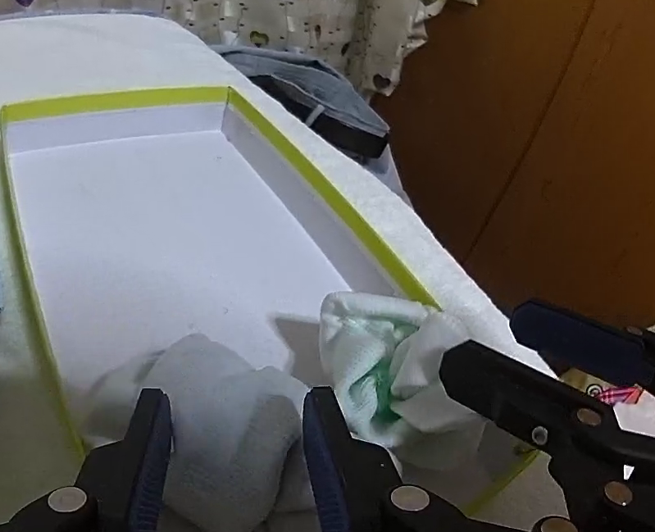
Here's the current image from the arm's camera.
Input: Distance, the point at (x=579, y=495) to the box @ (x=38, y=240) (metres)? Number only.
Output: 0.235
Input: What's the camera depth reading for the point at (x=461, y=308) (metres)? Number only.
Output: 0.277
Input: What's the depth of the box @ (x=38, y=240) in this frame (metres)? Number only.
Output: 0.211
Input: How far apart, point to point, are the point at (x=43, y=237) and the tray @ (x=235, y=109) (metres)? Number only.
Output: 0.153
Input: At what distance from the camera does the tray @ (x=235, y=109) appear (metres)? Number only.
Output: 0.313
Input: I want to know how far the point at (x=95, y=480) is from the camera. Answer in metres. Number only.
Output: 0.077
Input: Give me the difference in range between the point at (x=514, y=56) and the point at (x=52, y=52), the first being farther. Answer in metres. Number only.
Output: 0.497
